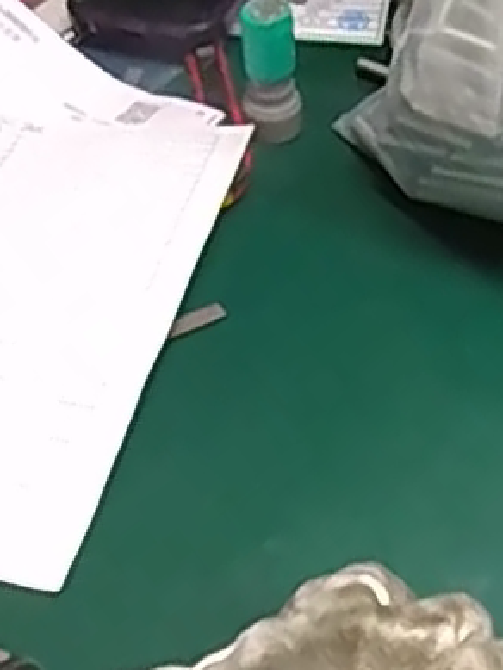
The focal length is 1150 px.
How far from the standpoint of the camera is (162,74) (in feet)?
1.753

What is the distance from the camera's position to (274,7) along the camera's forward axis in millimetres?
456

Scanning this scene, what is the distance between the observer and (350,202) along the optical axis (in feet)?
1.561

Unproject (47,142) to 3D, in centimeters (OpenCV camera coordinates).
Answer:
(-8.8, -8.4, 49.9)

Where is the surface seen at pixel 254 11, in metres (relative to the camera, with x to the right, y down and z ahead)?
(0.001, -0.129, 0.456)

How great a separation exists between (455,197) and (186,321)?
11.2cm

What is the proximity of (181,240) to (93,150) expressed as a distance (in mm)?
75

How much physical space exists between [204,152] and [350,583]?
22.4cm

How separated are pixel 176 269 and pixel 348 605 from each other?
17.1 cm

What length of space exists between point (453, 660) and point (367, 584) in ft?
0.110

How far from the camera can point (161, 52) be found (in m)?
0.533

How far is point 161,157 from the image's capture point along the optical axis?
478 millimetres

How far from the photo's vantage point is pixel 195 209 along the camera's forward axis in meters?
0.450

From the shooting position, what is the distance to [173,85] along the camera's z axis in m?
0.535

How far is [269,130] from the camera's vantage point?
0.490m

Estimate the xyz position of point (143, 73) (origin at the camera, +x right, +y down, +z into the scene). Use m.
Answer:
(-0.050, -0.122, 0.535)

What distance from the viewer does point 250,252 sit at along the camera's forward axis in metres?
0.448
